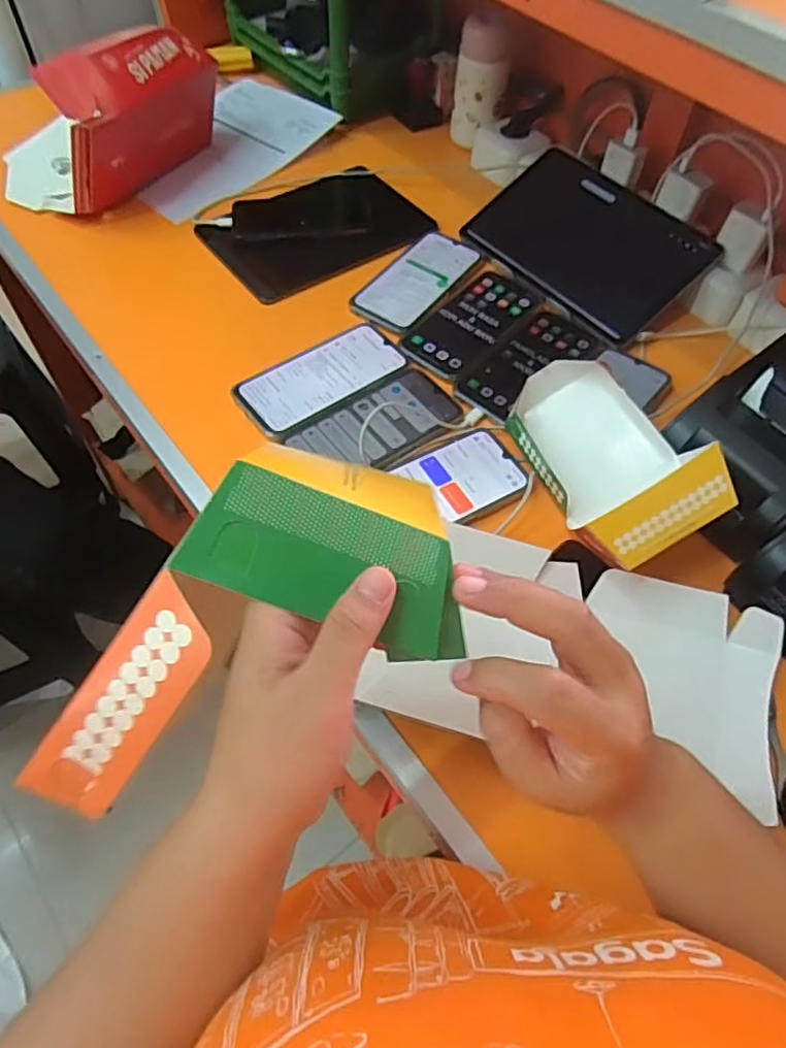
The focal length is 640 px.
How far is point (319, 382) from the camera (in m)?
0.64
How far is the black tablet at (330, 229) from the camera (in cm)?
76.8
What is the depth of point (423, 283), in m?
0.73
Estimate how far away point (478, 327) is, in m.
0.69
